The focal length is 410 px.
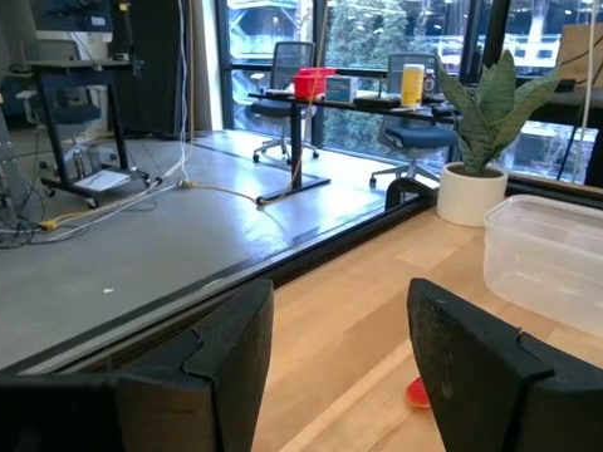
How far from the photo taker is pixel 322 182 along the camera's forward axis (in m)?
3.448

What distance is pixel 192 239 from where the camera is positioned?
2514 mm

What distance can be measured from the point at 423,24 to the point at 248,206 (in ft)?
7.085

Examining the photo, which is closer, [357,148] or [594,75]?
[594,75]

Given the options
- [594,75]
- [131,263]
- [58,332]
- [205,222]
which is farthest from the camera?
[205,222]

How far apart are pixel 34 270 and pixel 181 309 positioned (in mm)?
2227

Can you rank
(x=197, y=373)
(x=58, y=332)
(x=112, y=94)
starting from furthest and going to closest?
(x=112, y=94) > (x=58, y=332) > (x=197, y=373)

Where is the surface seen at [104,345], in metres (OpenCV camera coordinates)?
(-0.161, 0.098, 0.332)

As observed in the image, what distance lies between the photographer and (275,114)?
11.100ft

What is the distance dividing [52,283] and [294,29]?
3.339 m

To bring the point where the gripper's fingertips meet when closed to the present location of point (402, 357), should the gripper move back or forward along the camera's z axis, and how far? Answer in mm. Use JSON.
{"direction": "forward", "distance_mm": 233}

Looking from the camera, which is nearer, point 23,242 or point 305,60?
point 23,242

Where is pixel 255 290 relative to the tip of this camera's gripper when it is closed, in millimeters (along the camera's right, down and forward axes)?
(-22, -4, -11)

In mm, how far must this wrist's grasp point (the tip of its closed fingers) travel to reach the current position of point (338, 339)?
268

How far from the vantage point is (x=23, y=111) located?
13.192ft

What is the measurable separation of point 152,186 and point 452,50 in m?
2.726

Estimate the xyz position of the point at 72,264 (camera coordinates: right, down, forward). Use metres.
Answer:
(-1.262, 0.211, 2.237)

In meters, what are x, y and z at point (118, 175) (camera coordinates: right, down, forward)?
(-1.497, -0.416, 3.340)

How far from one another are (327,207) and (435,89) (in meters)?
1.077

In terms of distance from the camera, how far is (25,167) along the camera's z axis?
11.931ft

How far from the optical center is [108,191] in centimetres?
328.1

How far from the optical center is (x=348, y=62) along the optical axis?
388.9cm

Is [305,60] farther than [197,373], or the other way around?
[305,60]

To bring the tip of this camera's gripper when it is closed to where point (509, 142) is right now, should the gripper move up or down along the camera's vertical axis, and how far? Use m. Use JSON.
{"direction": "up", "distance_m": 0.139}

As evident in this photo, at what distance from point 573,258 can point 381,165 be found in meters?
3.615

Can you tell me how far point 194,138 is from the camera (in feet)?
15.673

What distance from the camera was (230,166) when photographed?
390.8 centimetres
